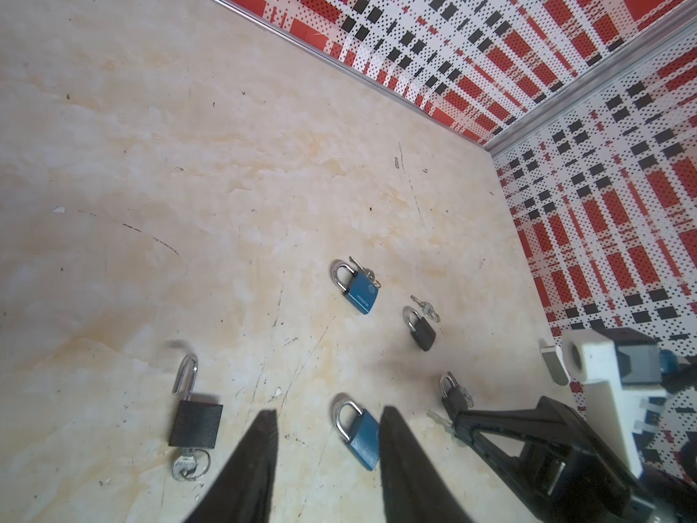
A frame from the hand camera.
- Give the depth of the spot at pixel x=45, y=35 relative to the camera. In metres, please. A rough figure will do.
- Somewhere near 0.24 metres.
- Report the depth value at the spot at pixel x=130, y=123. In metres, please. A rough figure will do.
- 0.26 metres, roughly.
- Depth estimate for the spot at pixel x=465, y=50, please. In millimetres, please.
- I'd estimate 581 millimetres.
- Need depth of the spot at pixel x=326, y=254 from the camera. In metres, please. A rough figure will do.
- I'd say 0.35 metres.
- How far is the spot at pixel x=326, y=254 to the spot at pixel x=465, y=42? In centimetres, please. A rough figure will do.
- Somewhere around 50 centimetres.
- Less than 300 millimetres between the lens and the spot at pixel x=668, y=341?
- no
